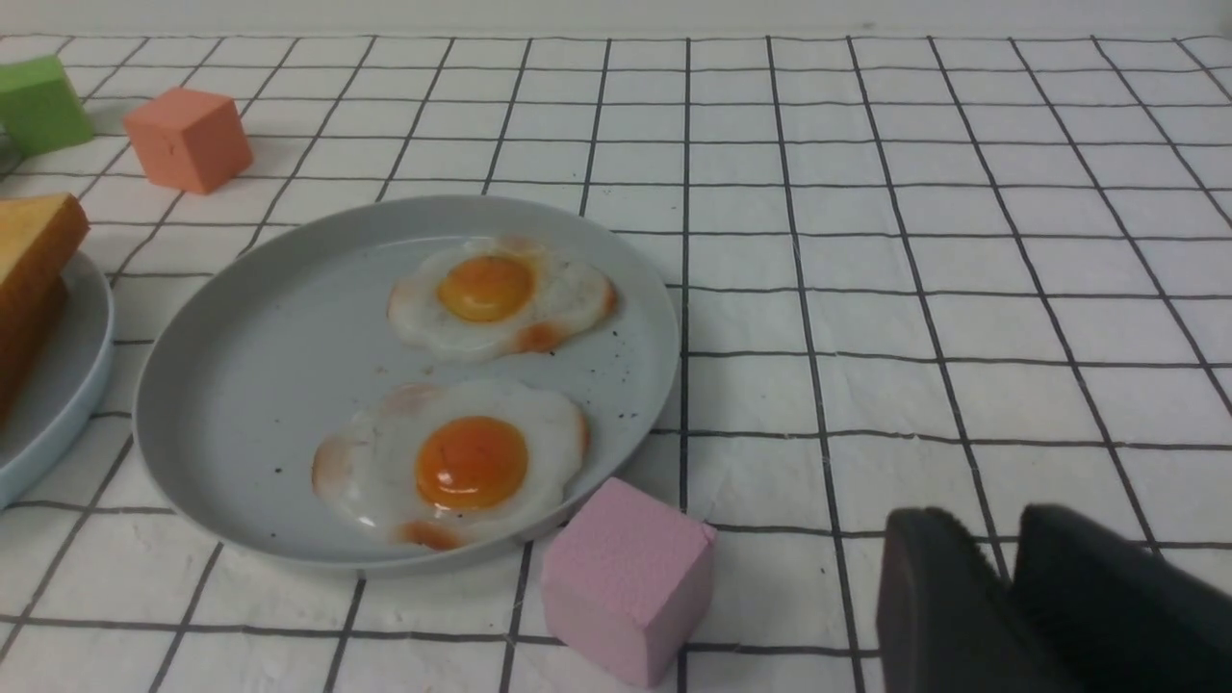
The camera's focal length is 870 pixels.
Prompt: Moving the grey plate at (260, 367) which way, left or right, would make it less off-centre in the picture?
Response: Right

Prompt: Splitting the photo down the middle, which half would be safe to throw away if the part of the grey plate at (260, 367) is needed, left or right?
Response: Right

